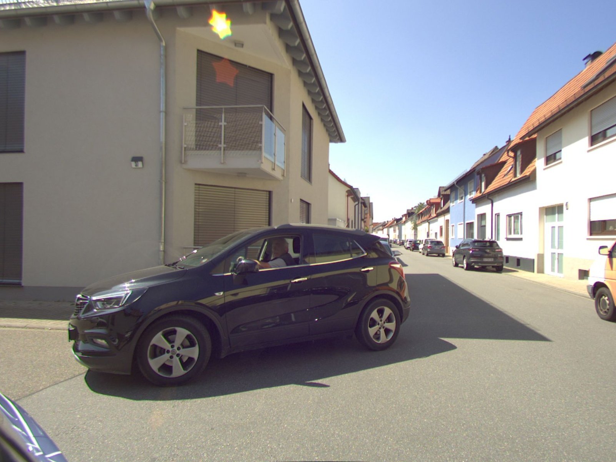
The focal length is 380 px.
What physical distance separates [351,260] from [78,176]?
257 inches

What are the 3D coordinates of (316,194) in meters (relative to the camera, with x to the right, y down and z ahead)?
(0.34, -1.31, 14.14)

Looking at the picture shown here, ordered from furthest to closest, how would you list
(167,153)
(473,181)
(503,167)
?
(473,181) > (503,167) > (167,153)

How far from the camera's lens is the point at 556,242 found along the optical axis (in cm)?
1571

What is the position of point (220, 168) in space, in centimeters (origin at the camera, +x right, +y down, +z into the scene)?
(-181, -127, 805)

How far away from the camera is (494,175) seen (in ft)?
82.9

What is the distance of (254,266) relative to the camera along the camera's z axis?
13.5ft

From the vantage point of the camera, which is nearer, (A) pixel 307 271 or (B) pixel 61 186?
(A) pixel 307 271

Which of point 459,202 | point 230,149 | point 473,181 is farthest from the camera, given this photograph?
point 459,202

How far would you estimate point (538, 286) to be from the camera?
1301 centimetres

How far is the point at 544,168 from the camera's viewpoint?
16.5 m

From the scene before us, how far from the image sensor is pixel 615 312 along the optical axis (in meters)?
6.96

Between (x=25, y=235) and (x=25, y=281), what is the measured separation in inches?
38.4

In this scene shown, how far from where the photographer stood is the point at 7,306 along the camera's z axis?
8.27 meters

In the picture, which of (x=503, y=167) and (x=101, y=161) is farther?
(x=503, y=167)

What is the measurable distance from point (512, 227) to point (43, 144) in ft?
70.2

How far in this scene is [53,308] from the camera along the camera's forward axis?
797 cm

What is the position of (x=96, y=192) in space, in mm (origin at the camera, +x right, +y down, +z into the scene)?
(-4484, -796, 8396)

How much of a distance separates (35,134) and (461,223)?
3140cm

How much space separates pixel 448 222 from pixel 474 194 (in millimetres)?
13356

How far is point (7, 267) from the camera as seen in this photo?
889cm

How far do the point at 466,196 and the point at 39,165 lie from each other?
97.3 feet
